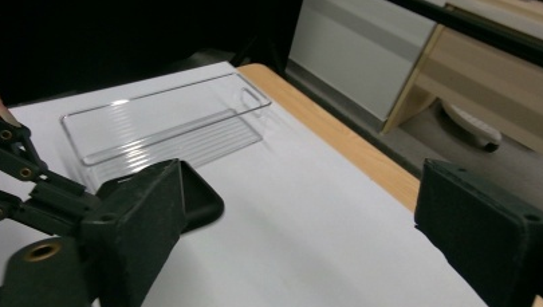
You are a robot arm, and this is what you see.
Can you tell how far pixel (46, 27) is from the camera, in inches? 31.8 in
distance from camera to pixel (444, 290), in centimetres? 34.1 cm
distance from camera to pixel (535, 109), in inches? 42.8 in
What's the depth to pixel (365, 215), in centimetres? 40.4 cm
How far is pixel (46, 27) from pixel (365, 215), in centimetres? 95.8 cm
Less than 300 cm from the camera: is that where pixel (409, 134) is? Yes
